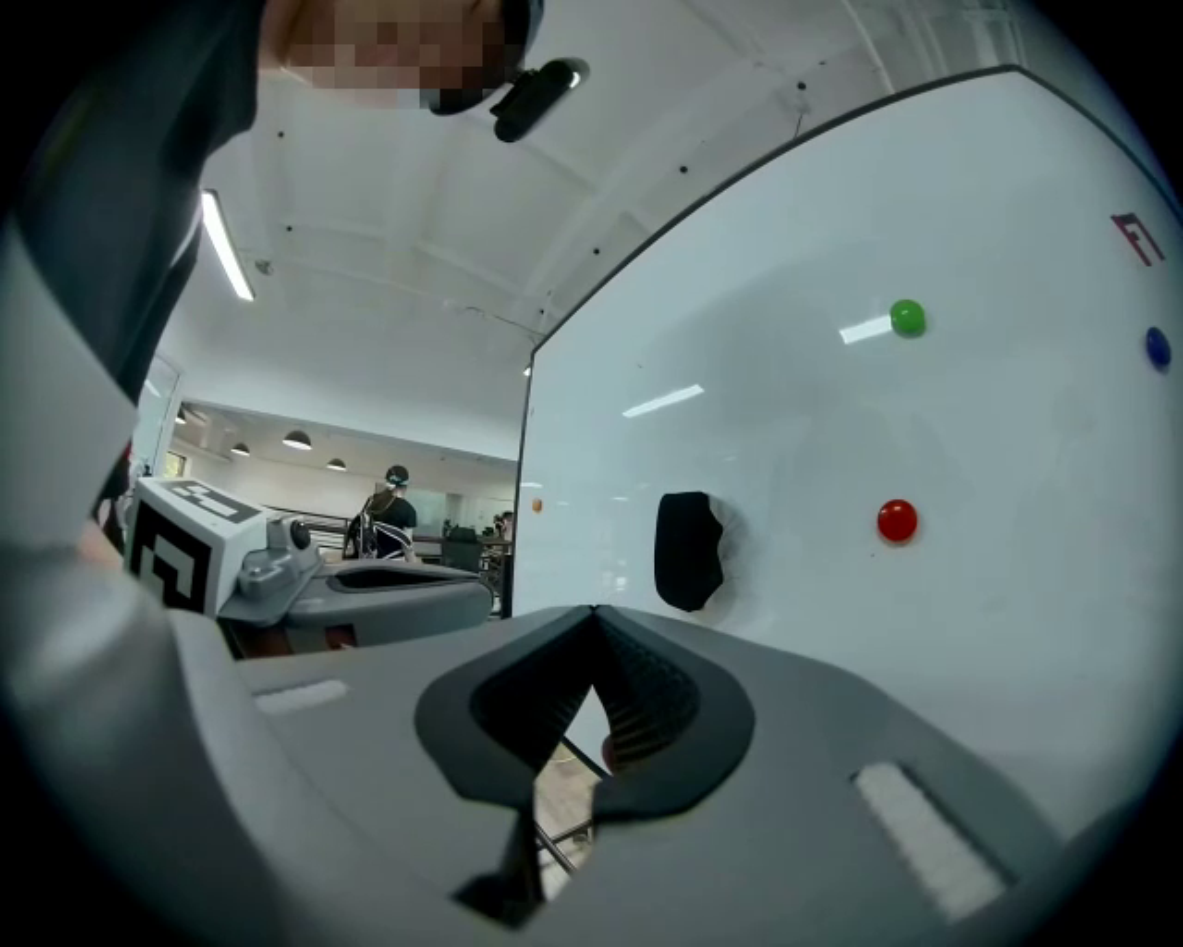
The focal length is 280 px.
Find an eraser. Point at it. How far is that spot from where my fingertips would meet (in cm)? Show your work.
Where the fingertips would meet: at (578, 598), depth: about 10.7 cm
Eraser: at (688, 550), depth: about 24.5 cm
Forward = object depth - fingertip depth = 24.5 - 10.7 = 13.8 cm
Right of the fingertips: about 9.3 cm
Down from the fingertips: about 2.4 cm
Distance = sqrt(forward^2 + right^2 + down^2) = sqrt(13.8^2 + 9.3^2 + 2.4^2) = 16.8 cm
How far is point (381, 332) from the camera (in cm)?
296.5
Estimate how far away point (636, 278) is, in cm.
43.1
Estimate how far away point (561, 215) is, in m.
1.879
